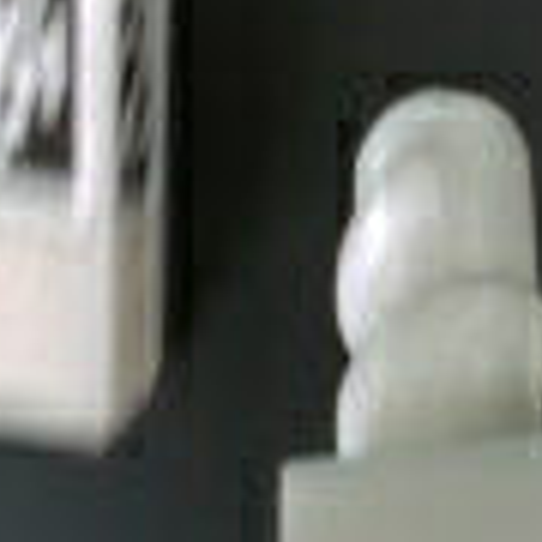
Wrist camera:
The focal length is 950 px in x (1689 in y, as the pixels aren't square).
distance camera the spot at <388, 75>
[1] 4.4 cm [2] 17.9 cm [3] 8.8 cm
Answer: [2]
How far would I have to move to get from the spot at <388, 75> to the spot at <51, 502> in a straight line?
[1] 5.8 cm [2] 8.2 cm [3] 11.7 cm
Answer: [2]
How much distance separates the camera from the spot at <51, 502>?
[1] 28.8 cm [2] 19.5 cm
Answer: [2]
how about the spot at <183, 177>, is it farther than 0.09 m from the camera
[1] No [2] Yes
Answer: [2]
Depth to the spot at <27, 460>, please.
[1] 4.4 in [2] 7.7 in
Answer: [2]
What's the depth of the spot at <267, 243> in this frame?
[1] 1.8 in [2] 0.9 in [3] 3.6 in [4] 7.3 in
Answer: [4]
